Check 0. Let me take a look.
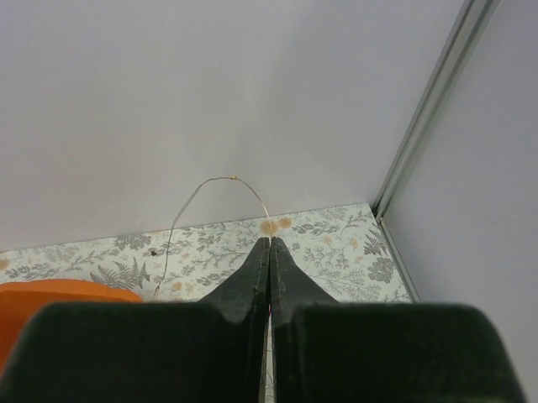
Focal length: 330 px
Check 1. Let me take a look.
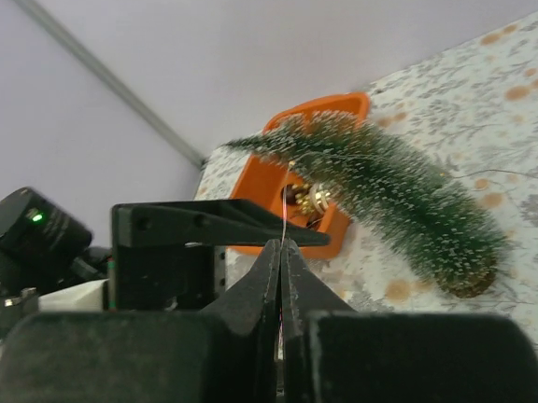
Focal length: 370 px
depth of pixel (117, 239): 0.202 m
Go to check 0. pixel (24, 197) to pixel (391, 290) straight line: 0.722 m
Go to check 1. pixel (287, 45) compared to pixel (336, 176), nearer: pixel (336, 176)
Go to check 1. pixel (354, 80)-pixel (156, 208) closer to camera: pixel (156, 208)
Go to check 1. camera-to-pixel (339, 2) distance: 0.801 m
